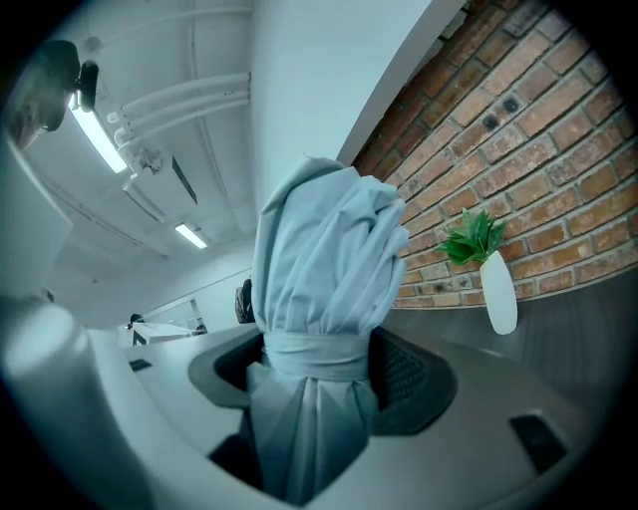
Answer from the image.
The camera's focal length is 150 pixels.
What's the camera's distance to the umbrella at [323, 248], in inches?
3in.
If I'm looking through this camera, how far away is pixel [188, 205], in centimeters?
196cm.
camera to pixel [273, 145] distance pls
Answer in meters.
0.95m.
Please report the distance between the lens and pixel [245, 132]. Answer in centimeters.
157cm.
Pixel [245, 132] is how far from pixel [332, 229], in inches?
93in.
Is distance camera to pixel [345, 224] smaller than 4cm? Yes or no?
No.
